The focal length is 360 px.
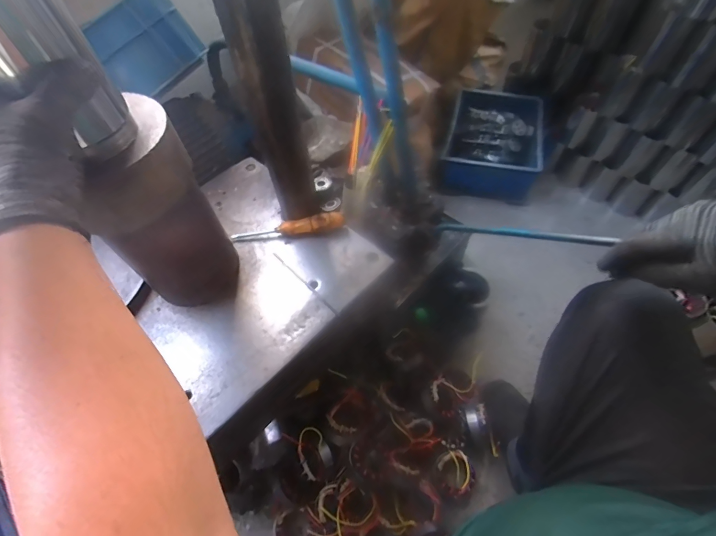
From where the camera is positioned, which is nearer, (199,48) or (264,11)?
(264,11)

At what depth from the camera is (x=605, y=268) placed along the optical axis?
38.7cm

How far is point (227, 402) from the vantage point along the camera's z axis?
470 millimetres

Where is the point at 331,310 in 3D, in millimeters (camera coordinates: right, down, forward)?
(-39, 63, 539)

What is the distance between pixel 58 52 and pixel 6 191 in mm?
125

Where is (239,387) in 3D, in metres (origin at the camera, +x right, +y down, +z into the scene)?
(-0.157, 0.159, 0.481)

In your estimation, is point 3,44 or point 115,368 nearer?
point 115,368

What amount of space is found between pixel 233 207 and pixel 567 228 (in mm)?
1029

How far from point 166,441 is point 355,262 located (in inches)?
16.64

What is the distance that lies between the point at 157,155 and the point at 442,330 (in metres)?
0.611

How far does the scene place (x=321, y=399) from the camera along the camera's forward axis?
77.5 centimetres

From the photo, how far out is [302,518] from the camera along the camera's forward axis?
736 millimetres

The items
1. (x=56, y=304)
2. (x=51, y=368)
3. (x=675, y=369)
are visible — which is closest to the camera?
(x=51, y=368)

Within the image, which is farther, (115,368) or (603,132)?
(603,132)

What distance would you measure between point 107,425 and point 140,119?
326 mm

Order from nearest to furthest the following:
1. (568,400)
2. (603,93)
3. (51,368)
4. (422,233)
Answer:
(51,368) < (568,400) < (422,233) < (603,93)

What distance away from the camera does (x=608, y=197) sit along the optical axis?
1.131m

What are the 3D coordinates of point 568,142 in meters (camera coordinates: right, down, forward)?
(0.658, -0.393, 1.139)

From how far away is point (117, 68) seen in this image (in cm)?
54.4

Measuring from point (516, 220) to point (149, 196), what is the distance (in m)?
1.113

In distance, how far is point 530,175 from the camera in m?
1.088

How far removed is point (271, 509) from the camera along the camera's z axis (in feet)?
2.448

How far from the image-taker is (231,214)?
0.642m
